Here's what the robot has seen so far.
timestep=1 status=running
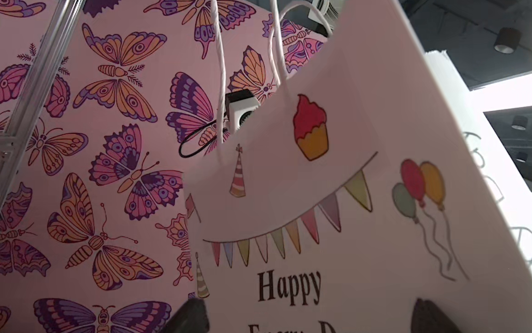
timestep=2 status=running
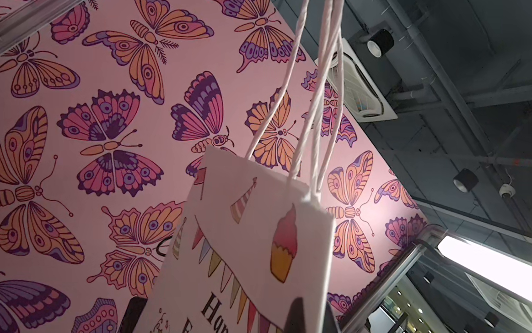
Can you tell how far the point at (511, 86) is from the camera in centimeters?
Approximately 185 centimeters.

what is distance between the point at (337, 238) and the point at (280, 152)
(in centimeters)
Approximately 27 centimeters.

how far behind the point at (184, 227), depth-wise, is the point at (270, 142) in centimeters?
Approximately 61 centimeters.

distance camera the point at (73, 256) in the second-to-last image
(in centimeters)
Approximately 87 centimeters.

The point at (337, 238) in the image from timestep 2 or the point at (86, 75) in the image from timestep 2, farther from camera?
The point at (337, 238) in the image from timestep 2.

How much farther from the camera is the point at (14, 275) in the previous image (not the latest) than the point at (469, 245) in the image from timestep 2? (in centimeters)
18 centimeters.

